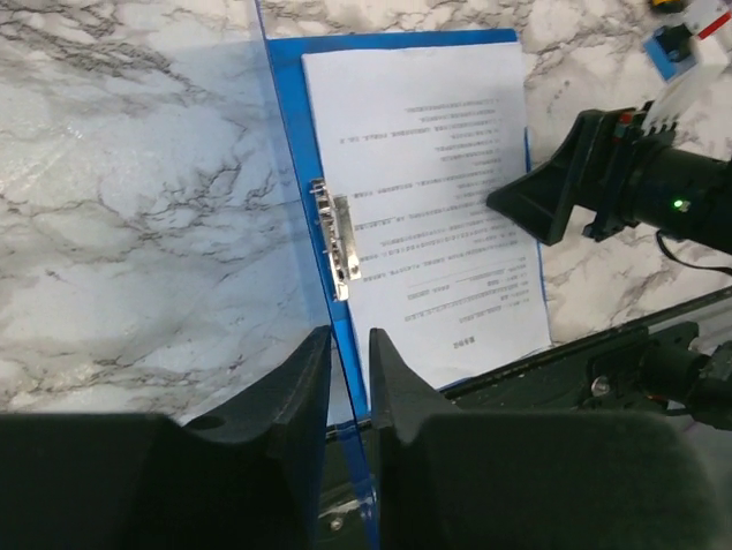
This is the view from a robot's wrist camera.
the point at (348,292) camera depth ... 37.6 cm
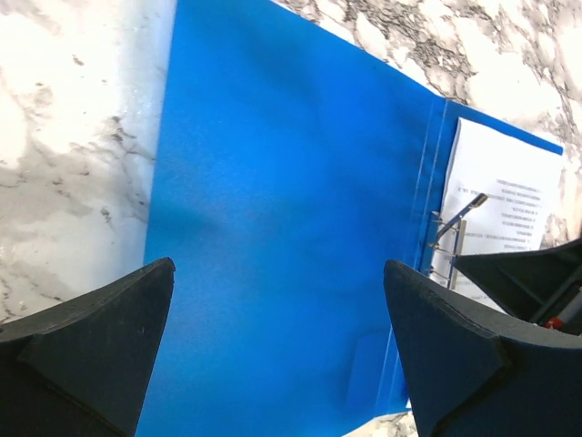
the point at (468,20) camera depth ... 33.1 cm
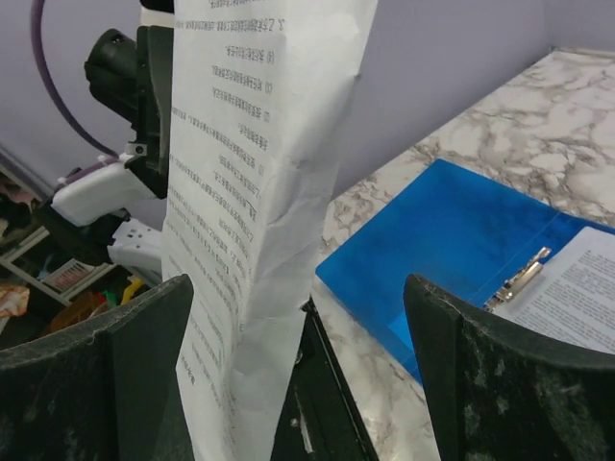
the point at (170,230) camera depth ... 23.2 cm
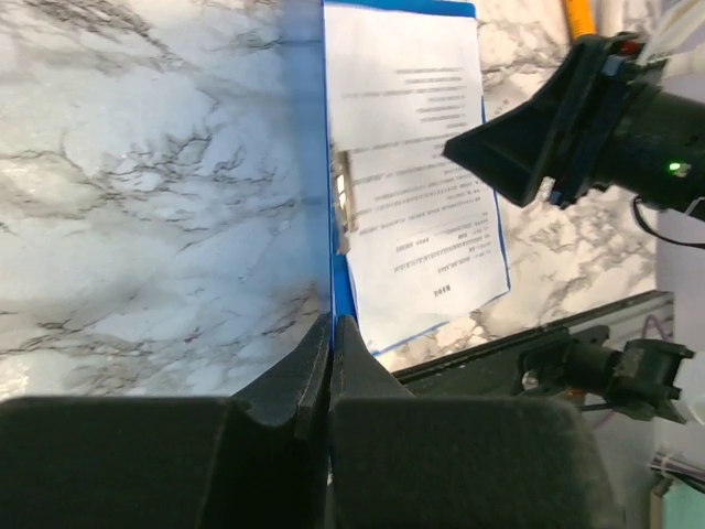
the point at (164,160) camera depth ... 30.5 cm
